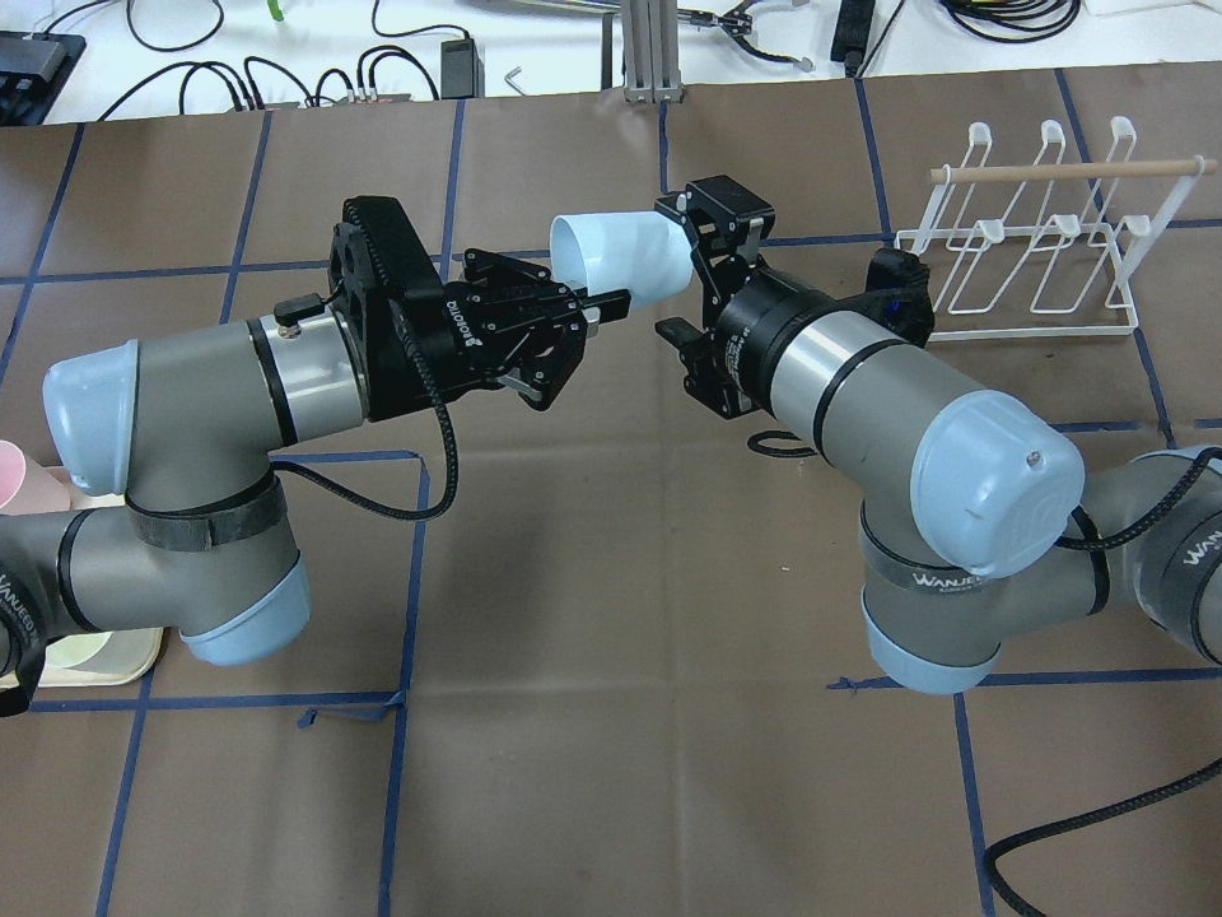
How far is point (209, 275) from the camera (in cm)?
99.9
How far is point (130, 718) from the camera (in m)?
0.801
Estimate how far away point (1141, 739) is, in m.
0.747
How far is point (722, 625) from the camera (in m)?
0.807
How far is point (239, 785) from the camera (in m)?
0.772
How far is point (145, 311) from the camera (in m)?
0.988
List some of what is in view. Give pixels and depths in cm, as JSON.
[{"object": "aluminium frame post", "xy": [652, 77], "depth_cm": 103.7}, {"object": "black power adapter", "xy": [462, 79], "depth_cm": 118.9}]
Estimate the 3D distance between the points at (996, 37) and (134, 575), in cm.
120.7
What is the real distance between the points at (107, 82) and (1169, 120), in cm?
138.6
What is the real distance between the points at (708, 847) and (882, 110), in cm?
82.4
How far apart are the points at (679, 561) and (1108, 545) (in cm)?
43.1
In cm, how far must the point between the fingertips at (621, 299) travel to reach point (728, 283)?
9.0
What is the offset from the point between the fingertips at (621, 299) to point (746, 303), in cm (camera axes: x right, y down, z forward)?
7.4, 1.9, -9.4
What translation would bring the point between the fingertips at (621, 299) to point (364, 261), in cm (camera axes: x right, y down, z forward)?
-13.0, 0.5, -14.0
